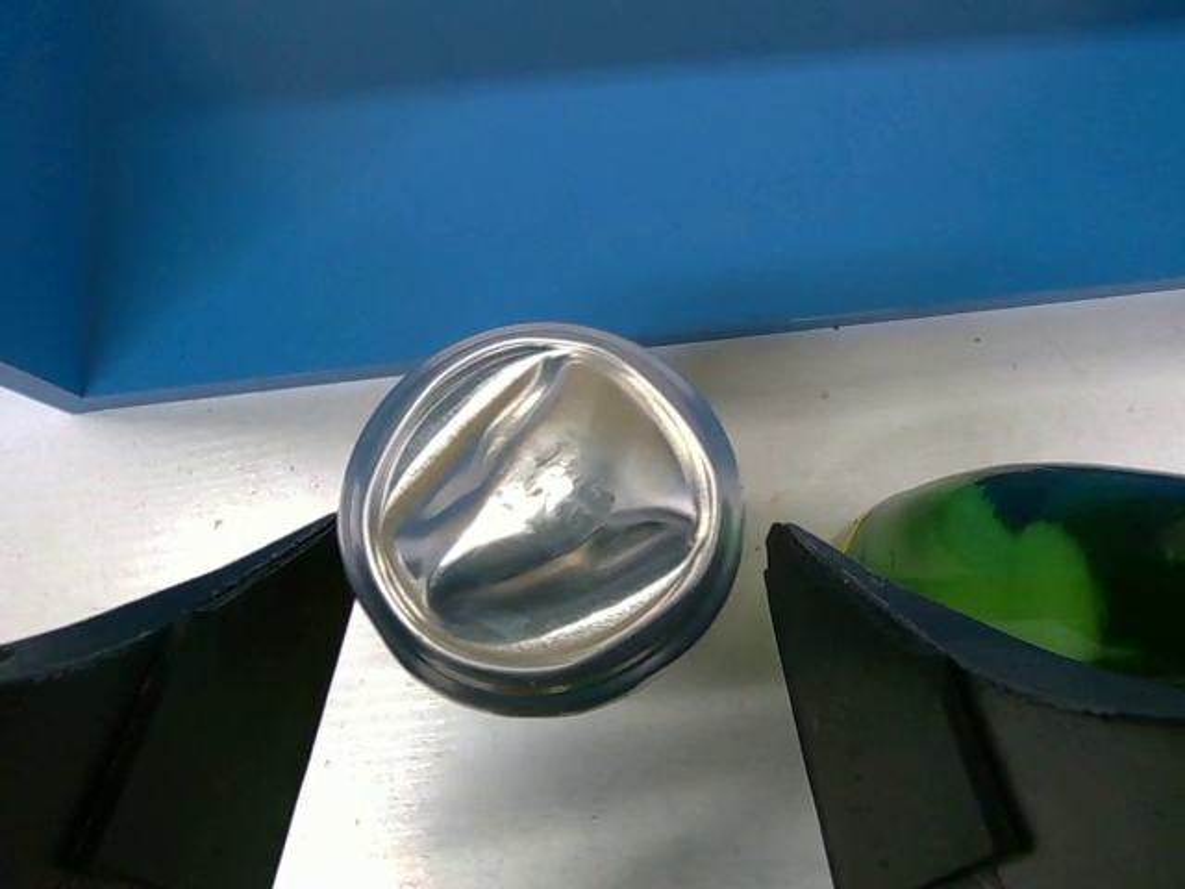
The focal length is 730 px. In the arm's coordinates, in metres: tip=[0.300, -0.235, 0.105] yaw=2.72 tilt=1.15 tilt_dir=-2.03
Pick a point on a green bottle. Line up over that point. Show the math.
Green bottle: pixel (1063, 556)
Where the gripper would land: (561, 535)
Error right in the image ≈ 0.092 m
Error up in the image ≈ -0.005 m
Image right, in the arm's axes = (cos(yaw), sin(yaw)) = (cos(2.72), sin(2.72)) = (-0.912, 0.409)
Image up, in the arm's axes = (-sin(yaw), cos(yaw)) = (-0.409, -0.912)
Move = error right × image right + error up × image up = 0.092 × (-0.912, 0.409) + (-0.005) × (-0.409, -0.912) = (-0.082, 0.042) m
New position = tip + move = (0.300, -0.235) + (-0.082, 0.042) = (0.218, -0.193) m
Length of the move = √((-0.082)² + 0.042²) = 0.092 m
Lined up to begin with (within 0.02 m)? 0.092 ≥ 0.02, so no
